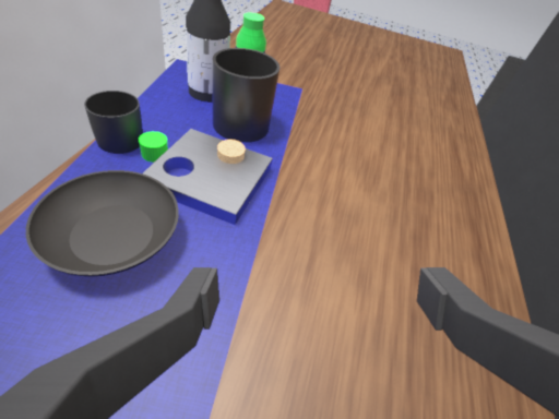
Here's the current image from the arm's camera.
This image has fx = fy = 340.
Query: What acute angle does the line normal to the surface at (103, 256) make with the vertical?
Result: approx. 0 degrees
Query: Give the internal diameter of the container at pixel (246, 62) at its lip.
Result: approx. 7 centimeters
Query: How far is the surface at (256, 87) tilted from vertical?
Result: approx. 1 degree
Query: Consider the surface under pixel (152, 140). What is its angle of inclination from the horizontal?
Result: approx. 0 degrees
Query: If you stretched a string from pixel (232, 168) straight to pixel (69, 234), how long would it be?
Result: approx. 17 centimeters
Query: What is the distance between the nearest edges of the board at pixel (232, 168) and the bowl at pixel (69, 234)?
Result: approx. 1 centimeter
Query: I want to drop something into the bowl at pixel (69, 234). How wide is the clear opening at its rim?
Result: approx. 12 centimeters
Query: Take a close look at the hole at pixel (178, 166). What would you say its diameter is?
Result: approx. 3 centimeters
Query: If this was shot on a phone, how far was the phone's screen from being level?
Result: approx. 44 degrees
